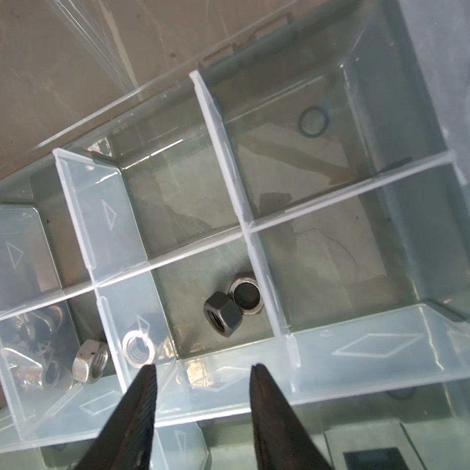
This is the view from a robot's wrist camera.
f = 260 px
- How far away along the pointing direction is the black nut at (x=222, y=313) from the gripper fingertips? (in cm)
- 4.5 centimeters
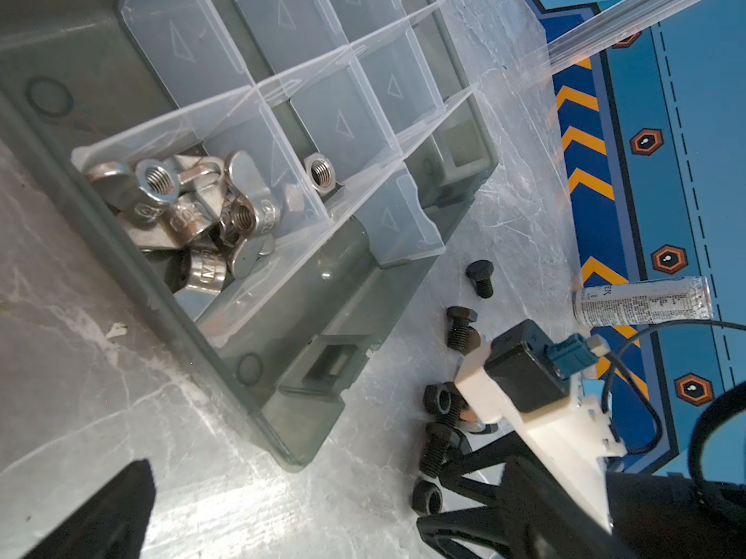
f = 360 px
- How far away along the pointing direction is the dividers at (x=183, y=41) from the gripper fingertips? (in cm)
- 12.0 centimeters
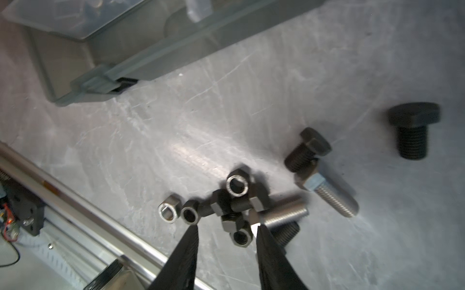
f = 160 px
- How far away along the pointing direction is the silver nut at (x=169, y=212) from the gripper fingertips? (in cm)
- 6.7 centimeters
